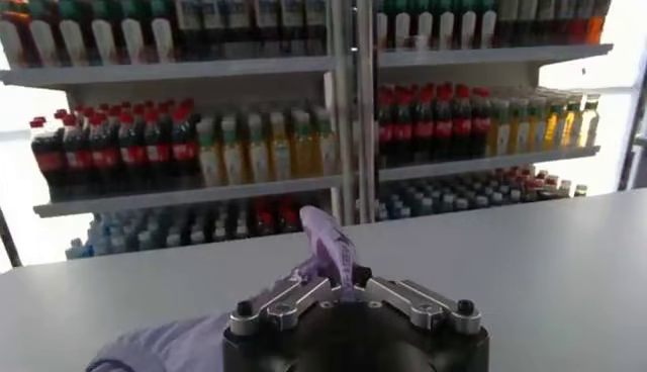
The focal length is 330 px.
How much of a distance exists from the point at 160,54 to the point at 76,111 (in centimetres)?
37.3

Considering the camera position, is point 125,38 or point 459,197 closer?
point 125,38

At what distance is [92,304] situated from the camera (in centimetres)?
37.9

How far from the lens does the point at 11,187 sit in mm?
1510

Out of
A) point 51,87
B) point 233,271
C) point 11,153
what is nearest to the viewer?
point 233,271

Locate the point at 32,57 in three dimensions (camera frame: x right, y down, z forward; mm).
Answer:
(-758, -350, 863)

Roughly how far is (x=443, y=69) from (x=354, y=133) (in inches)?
27.18

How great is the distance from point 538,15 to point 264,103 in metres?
0.980

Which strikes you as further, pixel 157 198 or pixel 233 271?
pixel 157 198

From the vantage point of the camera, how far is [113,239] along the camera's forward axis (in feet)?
3.378

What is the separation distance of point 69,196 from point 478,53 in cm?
131.8

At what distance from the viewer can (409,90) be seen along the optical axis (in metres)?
1.195

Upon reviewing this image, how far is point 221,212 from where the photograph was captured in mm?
1199

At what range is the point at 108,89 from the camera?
46.84 inches

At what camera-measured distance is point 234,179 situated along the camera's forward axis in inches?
39.92

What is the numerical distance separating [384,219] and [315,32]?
634mm

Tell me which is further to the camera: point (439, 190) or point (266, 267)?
point (439, 190)

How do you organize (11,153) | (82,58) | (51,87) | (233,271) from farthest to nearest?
1. (11,153)
2. (51,87)
3. (82,58)
4. (233,271)

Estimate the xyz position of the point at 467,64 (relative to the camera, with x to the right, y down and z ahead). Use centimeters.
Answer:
(61.2, -53.9, 140.8)

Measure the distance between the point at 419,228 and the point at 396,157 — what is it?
2.041 ft

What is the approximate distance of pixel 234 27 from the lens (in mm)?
932

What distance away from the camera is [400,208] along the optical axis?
118.0 cm

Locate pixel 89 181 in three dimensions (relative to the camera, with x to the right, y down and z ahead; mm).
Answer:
(-667, -28, 943)
